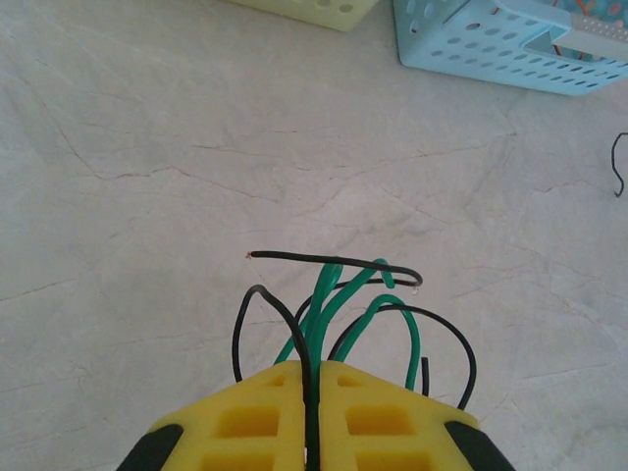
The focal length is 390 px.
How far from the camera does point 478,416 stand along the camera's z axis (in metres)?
0.253

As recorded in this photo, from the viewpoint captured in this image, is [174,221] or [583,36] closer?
[174,221]

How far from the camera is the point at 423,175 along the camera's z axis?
26.3 centimetres

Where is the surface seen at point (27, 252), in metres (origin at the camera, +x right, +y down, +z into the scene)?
(-0.125, 0.007, 0.170)

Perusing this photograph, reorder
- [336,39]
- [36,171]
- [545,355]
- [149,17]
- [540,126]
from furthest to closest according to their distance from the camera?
1. [540,126]
2. [545,355]
3. [336,39]
4. [149,17]
5. [36,171]

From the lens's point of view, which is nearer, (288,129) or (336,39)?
(288,129)

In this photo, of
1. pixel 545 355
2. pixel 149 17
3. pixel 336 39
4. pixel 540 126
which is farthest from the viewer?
pixel 540 126

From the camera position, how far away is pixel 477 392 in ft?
0.838

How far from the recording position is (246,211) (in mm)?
212

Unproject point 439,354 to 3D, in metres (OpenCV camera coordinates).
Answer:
(0.084, 0.076, 0.248)

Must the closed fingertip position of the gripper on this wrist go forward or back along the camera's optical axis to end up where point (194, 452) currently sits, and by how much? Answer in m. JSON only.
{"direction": "back", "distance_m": 0.037}

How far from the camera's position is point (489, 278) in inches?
10.75

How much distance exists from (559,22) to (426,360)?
20.7 centimetres

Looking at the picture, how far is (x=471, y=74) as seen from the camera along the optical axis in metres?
0.279

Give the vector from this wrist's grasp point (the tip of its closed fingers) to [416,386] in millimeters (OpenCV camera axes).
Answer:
(66, 58, 145)

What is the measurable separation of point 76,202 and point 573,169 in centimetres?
36.9

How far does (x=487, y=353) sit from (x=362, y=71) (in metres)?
0.210

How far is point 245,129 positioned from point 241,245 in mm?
67

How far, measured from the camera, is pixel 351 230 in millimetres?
236

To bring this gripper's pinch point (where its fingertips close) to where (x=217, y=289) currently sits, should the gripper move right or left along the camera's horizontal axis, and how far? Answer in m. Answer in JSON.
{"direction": "left", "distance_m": 0.048}

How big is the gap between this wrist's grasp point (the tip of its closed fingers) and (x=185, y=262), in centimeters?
12.3

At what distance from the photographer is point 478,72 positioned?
0.276 meters

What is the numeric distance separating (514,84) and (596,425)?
272 millimetres

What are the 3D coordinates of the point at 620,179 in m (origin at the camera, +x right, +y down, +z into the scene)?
(0.287, -0.053, 0.350)

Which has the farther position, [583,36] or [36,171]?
[583,36]

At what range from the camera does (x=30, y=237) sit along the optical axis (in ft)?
0.563
